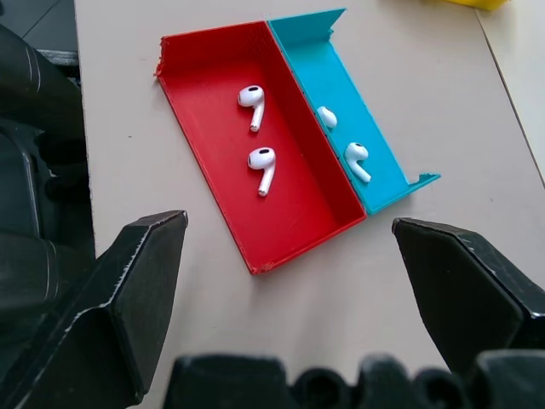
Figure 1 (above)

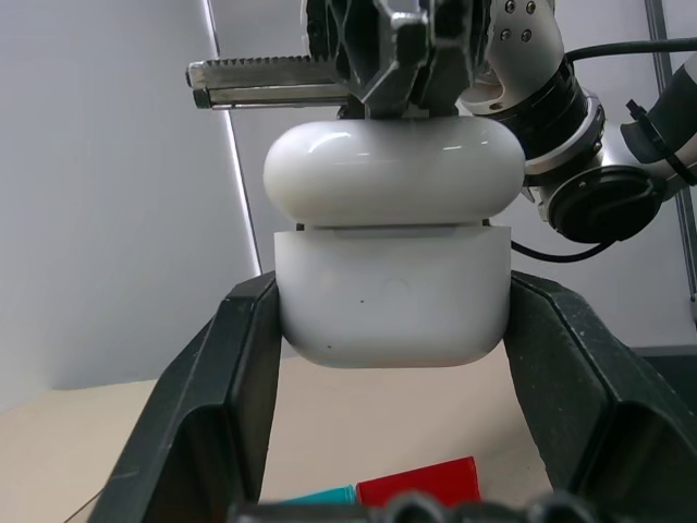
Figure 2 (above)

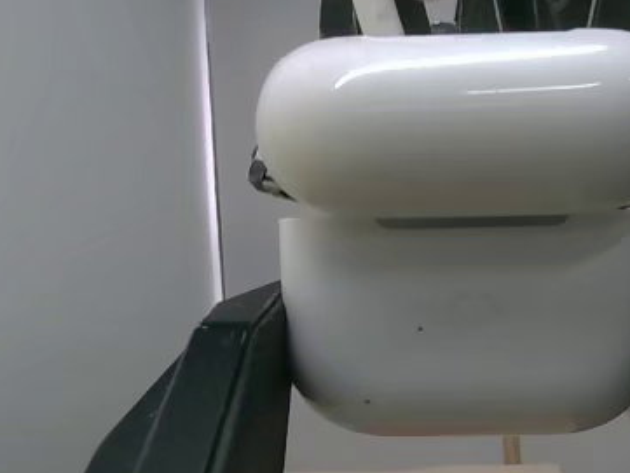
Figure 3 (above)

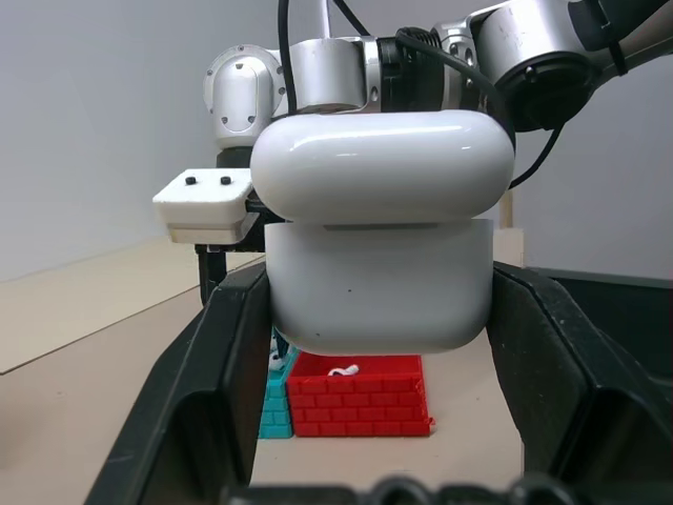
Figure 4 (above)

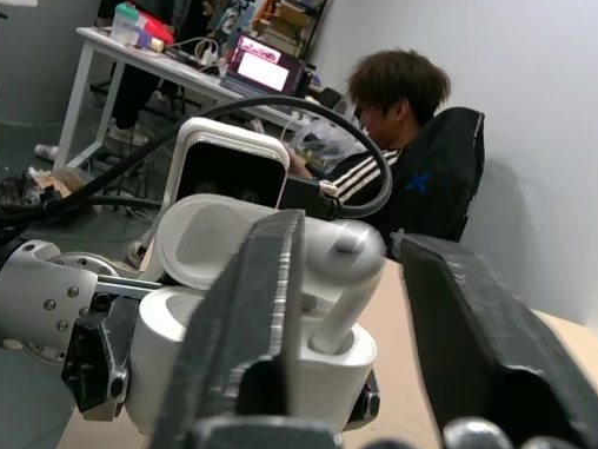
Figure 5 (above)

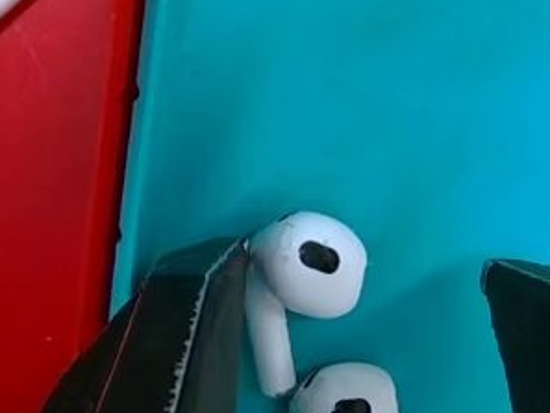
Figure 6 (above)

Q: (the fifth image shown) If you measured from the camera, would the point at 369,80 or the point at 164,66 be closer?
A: That would be the point at 369,80.
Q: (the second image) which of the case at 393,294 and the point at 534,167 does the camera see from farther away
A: the point at 534,167
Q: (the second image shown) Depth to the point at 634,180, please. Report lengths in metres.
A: 0.256 m.
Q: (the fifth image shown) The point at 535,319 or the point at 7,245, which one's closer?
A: The nearer one is the point at 535,319.
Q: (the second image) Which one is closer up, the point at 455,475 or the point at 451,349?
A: The closer one is the point at 451,349.
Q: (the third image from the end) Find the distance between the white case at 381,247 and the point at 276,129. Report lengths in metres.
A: I get 0.031 m.
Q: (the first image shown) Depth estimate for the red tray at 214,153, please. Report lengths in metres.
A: Close to 0.214 m.
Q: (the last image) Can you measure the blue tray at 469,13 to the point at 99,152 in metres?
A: They're about 0.054 m apart.
